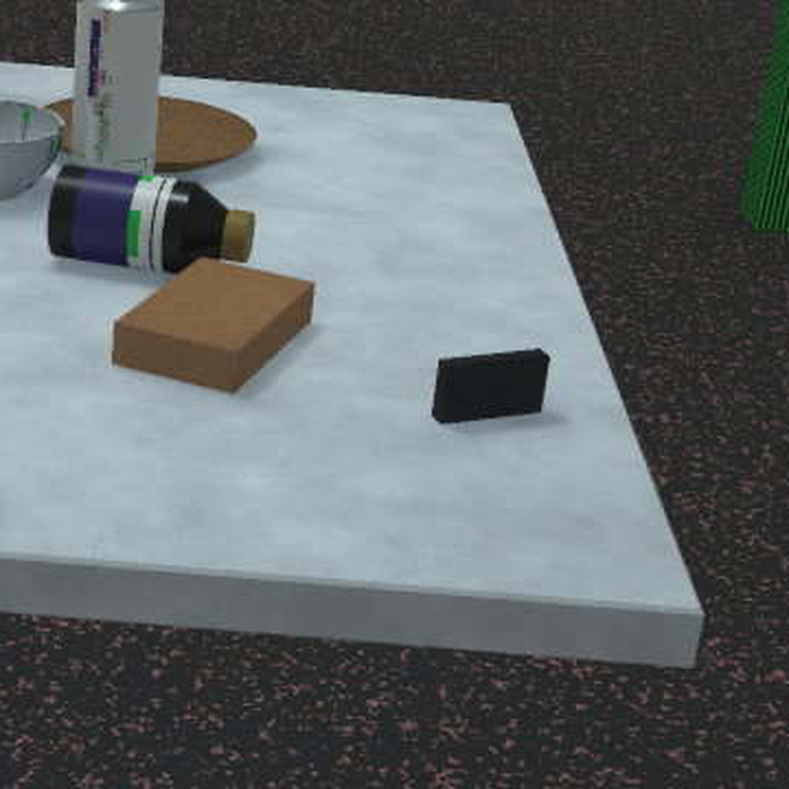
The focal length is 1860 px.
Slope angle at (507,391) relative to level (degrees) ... 90 deg
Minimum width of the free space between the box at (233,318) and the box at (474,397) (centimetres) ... 9.5 centimeters
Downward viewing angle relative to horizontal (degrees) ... 24 deg
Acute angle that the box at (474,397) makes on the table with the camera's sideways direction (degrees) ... 27 deg
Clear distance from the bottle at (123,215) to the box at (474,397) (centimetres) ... 18.0 centimeters
